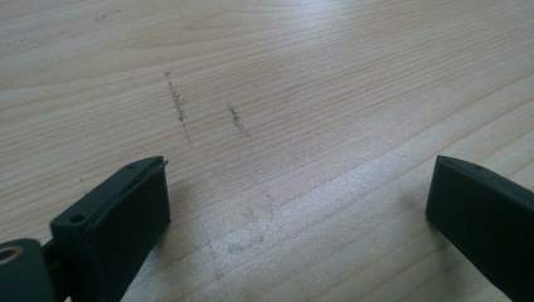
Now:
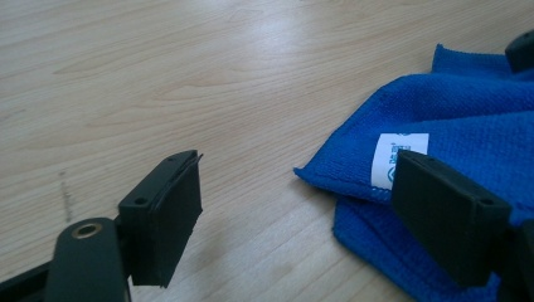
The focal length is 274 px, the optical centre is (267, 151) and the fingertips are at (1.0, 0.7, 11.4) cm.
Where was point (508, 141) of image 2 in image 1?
out of view
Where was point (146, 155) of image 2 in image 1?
[256, 60]
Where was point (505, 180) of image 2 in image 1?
out of view
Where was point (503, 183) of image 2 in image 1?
out of view
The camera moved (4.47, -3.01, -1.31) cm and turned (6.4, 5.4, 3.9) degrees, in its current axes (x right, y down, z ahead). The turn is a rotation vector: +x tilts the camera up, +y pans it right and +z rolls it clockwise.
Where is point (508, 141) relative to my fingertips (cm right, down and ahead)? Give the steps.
Same point in image 1: out of view, so can't triangulate
Depth by eye ≈ 11.1 cm
Right of the camera = (x - centre x) × depth / focal length = (508 - 267) × 11.1 / 274 = 9.8 cm
Down from the camera = (y - centre y) × depth / focal length = (141 - 151) × 11.1 / 274 = -0.4 cm
Offset = (right, down, depth) - fingertips = (9.8, -0.4, 11.1) - (1.0, 0.7, 11.4) = (8.8, -1.1, -0.3) cm
Would the fingertips close on that exact spot? no
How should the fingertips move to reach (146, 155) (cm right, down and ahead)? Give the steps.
Same point in image 1: (256, 60)
Lens distortion: small
With the camera's turn undone = (256, 60) rotated by (-6.4, -5.4, -3.9) degrees = (226, 94)
Parallax in x = 226 - 146 = 80 px
Pixels from centre = 226 - 267 = -41 px
Depth = (focal length × move right - pixels from centre × move ahead) / parallax = (274 × 4.47 - (-41) × (-1.31)) / 80 = (1224.78 - 53.71) / 80 = 1171.07 / 80 = 14.6 cm
Right of the camera = (x - centre x) × depth / focal length = (146 - 267) × 14.6 / 274 = -6.4 cm
Down from the camera = (y - centre y) × depth / focal length = (155 - 151) × 14.6 / 274 = 0.2 cm
Offset = (right, down, depth) - fingertips = (-6.4, 0.2, 14.6) - (1.0, 0.7, 11.4) = (-7.4, -0.5, 3.2) cm
Would the fingertips close on that exact spot? no
